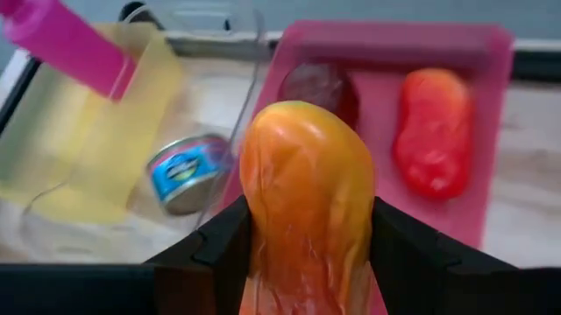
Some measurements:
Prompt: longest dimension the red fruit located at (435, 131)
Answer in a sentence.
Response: It's 106 mm long.

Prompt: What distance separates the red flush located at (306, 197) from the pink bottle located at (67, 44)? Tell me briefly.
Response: roughly 384 mm

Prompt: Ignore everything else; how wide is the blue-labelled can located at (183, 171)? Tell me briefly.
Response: The blue-labelled can located at (183, 171): about 72 mm.

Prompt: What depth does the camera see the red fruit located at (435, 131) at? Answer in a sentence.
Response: I'd say 215 mm.

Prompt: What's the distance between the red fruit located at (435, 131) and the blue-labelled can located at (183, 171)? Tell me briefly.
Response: About 205 mm.

